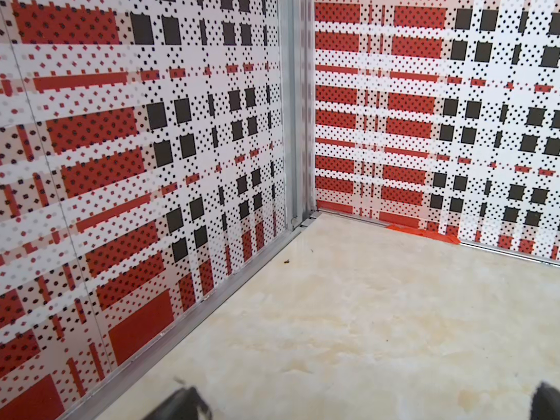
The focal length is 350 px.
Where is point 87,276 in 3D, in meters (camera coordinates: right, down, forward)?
(-0.155, 0.053, 0.342)

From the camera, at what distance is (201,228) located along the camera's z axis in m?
0.444

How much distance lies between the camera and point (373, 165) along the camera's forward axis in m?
0.533

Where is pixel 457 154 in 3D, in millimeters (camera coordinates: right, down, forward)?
(258, -76, 460)

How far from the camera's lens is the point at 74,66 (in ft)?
0.990

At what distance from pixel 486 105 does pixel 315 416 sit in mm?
404

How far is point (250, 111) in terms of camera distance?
480 millimetres

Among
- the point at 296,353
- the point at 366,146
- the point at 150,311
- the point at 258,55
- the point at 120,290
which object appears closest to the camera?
the point at 296,353

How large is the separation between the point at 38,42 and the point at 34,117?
4.7 centimetres

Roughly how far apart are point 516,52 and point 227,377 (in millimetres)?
460

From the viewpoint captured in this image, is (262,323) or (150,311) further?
(150,311)

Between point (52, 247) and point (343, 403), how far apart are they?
0.816ft

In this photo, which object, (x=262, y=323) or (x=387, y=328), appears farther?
(x=262, y=323)

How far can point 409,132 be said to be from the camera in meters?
0.485

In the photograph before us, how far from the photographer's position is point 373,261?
42.6 centimetres

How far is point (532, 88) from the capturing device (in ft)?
1.243

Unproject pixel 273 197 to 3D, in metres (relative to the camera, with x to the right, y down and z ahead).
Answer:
(-0.004, -0.019, 0.563)

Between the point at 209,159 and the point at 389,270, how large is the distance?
24.5 centimetres

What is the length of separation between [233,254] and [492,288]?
0.338m

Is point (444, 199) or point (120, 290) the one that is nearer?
point (120, 290)

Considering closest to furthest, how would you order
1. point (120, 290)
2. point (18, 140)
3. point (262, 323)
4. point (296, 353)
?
point (18, 140), point (296, 353), point (262, 323), point (120, 290)

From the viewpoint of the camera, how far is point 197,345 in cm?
33.2

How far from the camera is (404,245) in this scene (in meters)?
0.452
